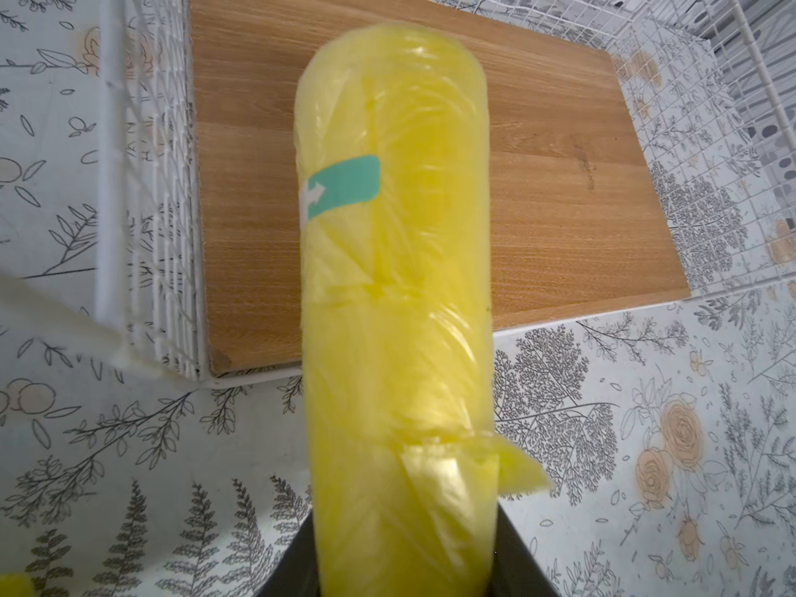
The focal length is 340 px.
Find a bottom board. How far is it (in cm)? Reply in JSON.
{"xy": [562, 181], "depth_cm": 21.0}
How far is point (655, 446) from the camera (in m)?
0.205
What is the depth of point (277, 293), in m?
0.131
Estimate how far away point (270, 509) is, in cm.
12.5
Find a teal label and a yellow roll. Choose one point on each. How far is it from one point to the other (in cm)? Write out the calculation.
Teal label: pixel (343, 186), depth ≈ 7.7 cm
Yellow roll: pixel (393, 258), depth ≈ 7.1 cm
Gap in the image plane ≈ 2.0 cm
Depth gap = 7.7 − 7.1 = 0.6 cm
Distance = √(gap in the image plane² + depth gap²) = √(2.0² + 0.6²) = 2.1 cm
